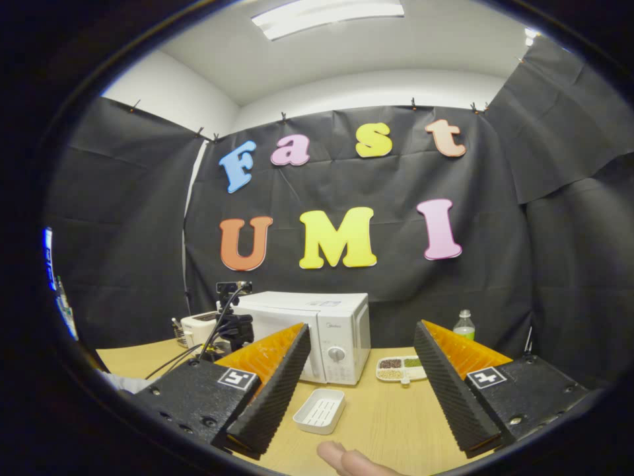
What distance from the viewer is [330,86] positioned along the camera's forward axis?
1.627 m

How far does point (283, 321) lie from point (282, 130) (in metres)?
1.241

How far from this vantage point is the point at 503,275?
63.6 centimetres

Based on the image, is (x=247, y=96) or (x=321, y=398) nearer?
(x=321, y=398)

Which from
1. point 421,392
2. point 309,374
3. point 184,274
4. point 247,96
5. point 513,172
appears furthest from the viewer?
point 247,96

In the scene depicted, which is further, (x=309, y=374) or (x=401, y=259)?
(x=401, y=259)

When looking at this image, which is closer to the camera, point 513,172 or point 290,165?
point 513,172

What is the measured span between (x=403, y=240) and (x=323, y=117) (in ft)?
3.245

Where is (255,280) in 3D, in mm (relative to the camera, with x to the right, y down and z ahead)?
(-311, 236, 1008)

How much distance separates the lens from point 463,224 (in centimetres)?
76.5

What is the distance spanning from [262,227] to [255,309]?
1.980ft

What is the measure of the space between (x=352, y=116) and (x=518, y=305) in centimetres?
147.5

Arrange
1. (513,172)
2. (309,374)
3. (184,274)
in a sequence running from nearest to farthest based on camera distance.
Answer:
1. (309,374)
2. (513,172)
3. (184,274)

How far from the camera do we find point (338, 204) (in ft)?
3.324

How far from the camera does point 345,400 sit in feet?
1.110

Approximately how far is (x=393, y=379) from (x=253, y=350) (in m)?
0.519

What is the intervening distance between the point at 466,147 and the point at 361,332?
111.5cm

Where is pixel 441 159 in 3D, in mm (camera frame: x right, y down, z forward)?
(607, -460, 861)

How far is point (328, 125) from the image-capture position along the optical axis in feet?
3.683

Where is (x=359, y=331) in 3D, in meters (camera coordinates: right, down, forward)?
(0.103, 0.279, 0.496)

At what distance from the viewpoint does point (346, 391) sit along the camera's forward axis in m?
0.403

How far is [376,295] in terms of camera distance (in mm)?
851

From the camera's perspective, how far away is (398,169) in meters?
0.941
